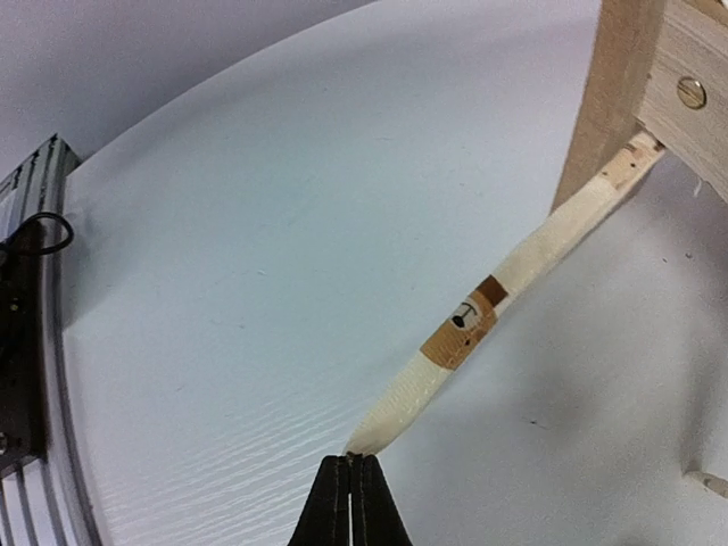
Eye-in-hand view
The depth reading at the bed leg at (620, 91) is 3 inches.
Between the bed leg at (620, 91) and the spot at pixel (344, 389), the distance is 6 inches.
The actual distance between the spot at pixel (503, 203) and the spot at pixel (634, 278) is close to 3 inches.
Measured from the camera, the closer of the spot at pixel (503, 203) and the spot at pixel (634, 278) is the spot at pixel (634, 278).
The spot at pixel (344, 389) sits 6 inches from the camera.
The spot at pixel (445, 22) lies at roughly 11 inches from the camera.
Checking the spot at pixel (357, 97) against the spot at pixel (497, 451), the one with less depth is the spot at pixel (497, 451).
